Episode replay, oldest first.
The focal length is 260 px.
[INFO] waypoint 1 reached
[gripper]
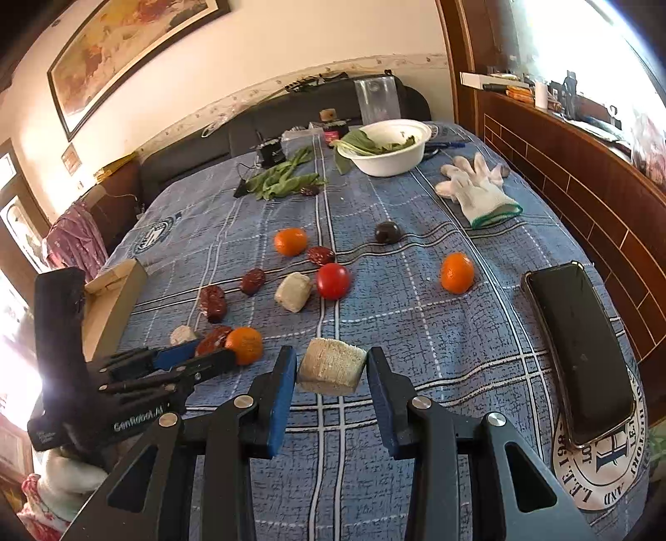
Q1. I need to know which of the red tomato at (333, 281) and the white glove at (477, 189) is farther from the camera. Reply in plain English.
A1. Farther: the white glove

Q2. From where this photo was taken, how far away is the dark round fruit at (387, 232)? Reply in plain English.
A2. The camera is 25.1 cm from the dark round fruit at (387, 232).

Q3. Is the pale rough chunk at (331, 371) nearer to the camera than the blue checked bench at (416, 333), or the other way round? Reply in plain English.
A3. Should be the pale rough chunk.

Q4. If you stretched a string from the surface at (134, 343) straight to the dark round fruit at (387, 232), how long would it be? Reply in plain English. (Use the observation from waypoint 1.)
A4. They're about 33.3 cm apart.

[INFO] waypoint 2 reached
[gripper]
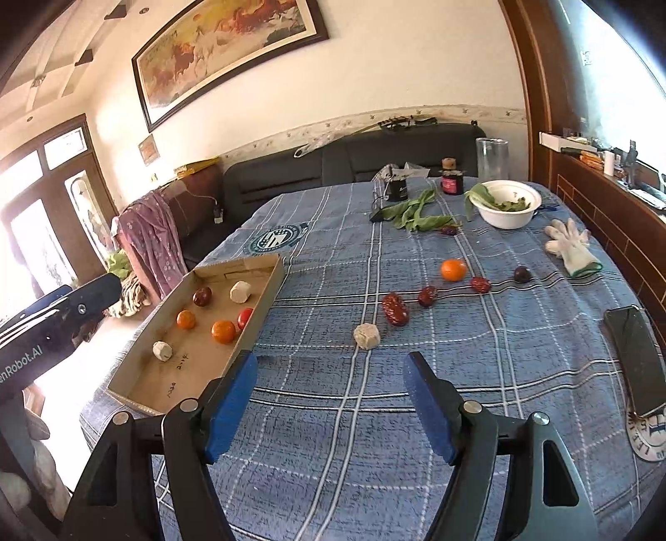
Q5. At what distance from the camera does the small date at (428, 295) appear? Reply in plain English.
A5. It's 29.5 cm away.

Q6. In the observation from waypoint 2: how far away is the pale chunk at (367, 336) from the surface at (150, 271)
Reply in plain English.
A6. approx 159.3 cm

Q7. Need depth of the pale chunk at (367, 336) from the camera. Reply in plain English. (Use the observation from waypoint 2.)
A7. About 26.6 cm.

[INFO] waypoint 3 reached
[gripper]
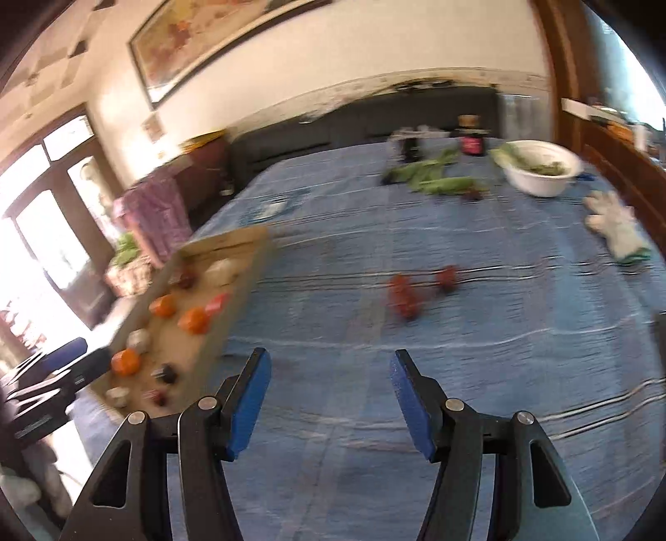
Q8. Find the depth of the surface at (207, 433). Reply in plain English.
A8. I'd say 6.1 cm.

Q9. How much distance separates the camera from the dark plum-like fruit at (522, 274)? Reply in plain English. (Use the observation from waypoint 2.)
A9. Roughly 27.5 cm.

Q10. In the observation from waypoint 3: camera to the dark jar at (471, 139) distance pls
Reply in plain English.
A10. Close to 41.2 cm.

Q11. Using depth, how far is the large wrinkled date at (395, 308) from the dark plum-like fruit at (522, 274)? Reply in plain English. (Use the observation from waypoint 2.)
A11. Looks like 19.2 cm.

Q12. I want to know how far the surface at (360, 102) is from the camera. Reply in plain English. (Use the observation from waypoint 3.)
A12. About 110.4 cm.

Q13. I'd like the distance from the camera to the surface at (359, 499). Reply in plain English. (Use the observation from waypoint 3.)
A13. Roughly 11.8 cm from the viewpoint.

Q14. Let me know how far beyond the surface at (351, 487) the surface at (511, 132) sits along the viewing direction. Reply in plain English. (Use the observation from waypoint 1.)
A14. Around 40.8 cm deeper.

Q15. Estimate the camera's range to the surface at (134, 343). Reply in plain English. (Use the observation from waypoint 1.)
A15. Roughly 25.3 cm from the viewpoint.

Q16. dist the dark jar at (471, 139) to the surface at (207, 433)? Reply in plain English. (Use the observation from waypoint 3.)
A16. Around 60.3 cm.

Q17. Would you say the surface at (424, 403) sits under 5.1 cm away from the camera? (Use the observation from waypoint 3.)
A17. Nope

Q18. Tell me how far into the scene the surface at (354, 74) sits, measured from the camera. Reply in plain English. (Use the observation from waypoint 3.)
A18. The camera is 111.9 cm from the surface at (354, 74).

